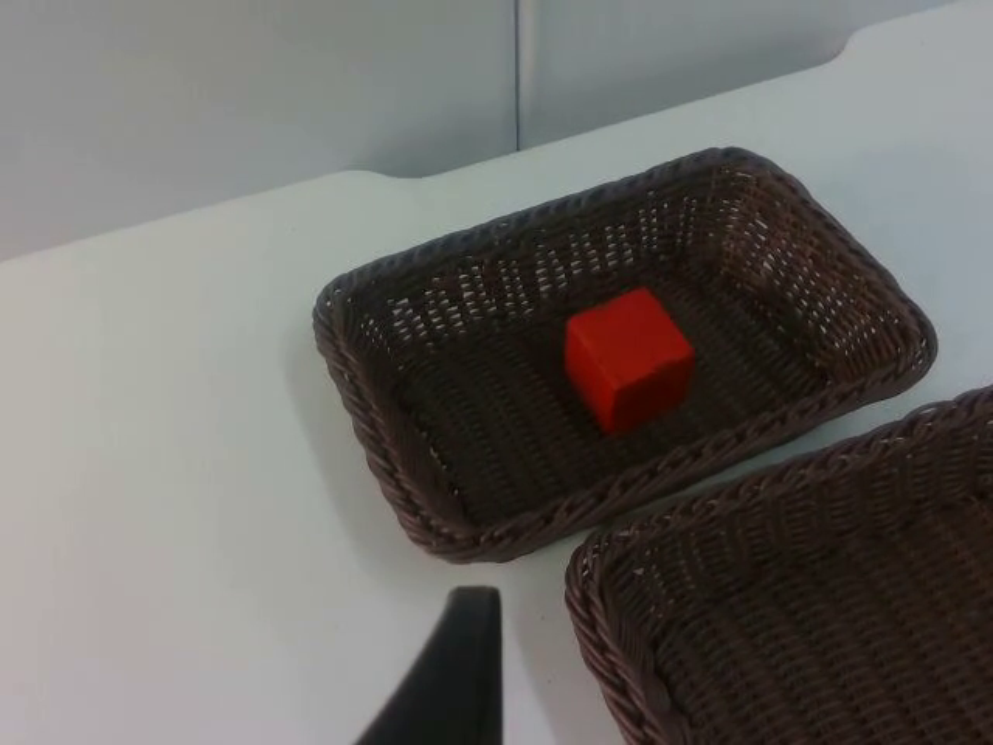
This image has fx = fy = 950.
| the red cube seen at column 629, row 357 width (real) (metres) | 0.063 |
